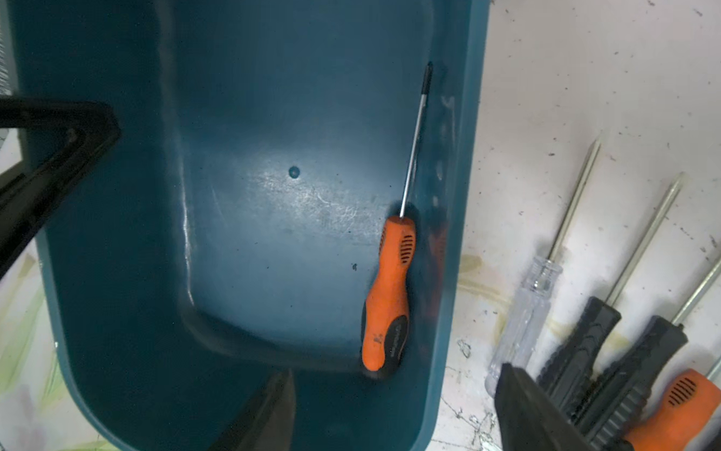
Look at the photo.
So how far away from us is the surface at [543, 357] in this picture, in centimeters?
Approximately 19.8 cm.
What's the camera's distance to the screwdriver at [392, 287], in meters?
Roughly 0.192 m.
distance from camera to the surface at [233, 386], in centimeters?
Around 22.0 cm.
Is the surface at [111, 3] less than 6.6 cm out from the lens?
No.
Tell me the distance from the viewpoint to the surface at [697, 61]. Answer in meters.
Its depth is about 0.166 m.
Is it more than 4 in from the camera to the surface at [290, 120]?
Yes.
